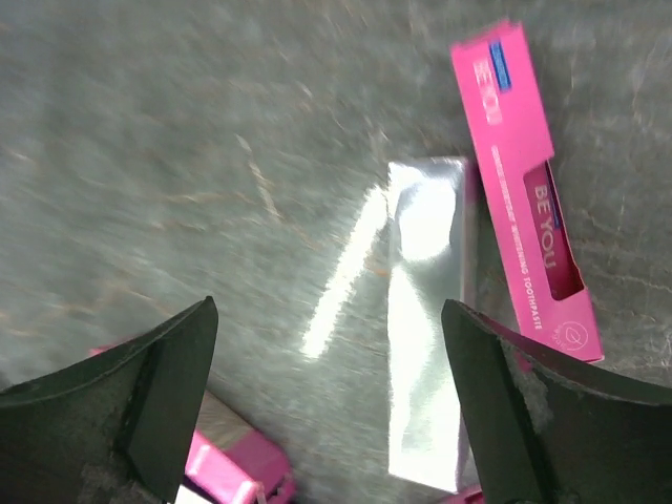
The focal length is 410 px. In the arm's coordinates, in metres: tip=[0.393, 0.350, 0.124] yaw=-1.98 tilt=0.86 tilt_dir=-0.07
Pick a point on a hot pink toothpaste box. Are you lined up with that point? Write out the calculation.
Hot pink toothpaste box: pixel (494, 63)
Spot straight below the gripper: (395, 273)
Gap right in the image ≈ 0.055 m
Gap up in the image ≈ 0.104 m
Image right, in the arm's axes = (cos(yaw), sin(yaw)) = (cos(-1.98), sin(-1.98)) = (-0.398, -0.917)
Image up, in the arm's axes = (-sin(yaw), cos(yaw)) = (0.917, -0.398)
Move = gap right × image right + gap up × image up = 0.055 × (-0.398, -0.917) + 0.104 × (0.917, -0.398) = (0.073, -0.092) m
Target = tip + move = (0.393, 0.350) + (0.073, -0.092) = (0.466, 0.258) m
Length of the move = √(0.073² + (-0.092)²) = 0.117 m
Lined up (within 0.02 m)? 0.117 ≥ 0.02, so no
